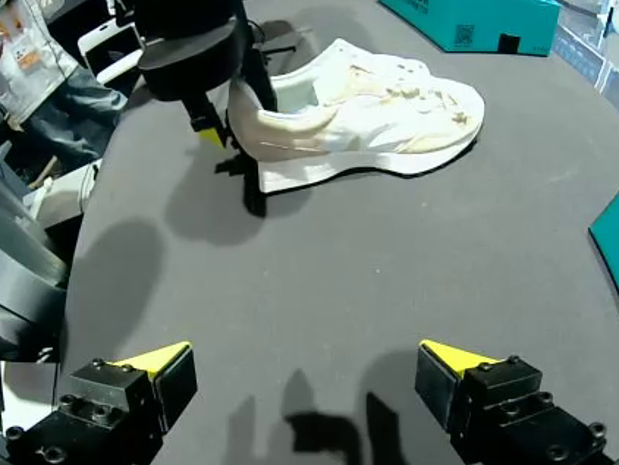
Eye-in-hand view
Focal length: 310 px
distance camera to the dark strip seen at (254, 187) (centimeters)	33.4
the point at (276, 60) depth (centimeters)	49.5
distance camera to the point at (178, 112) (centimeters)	44.8
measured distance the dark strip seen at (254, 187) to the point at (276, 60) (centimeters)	30.5
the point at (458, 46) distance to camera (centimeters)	45.2
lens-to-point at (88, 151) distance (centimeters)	110.8
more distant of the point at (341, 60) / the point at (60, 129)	point at (60, 129)
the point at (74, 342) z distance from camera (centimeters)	25.3
